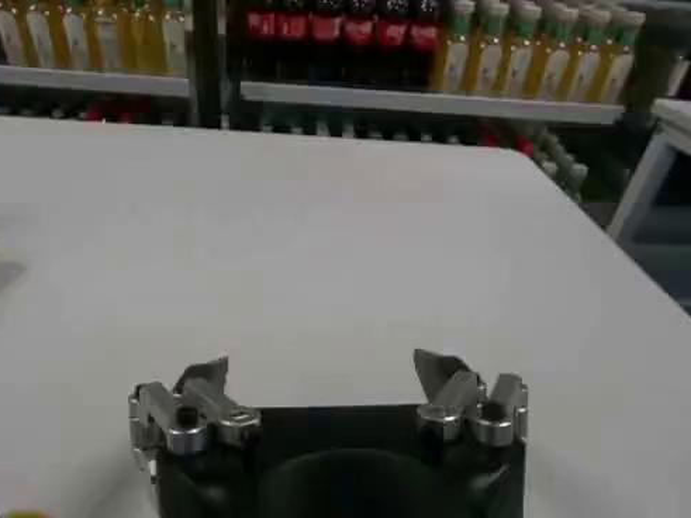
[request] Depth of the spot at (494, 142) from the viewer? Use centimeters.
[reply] Around 120.6 cm
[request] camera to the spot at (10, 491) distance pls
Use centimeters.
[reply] Around 19.5 cm
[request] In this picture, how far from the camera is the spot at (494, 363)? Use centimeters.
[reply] Around 30.1 cm
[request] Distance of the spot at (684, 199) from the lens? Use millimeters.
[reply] Around 2187 mm
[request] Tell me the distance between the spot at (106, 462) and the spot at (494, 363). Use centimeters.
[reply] Around 22.9 cm
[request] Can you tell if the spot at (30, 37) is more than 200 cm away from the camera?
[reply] No
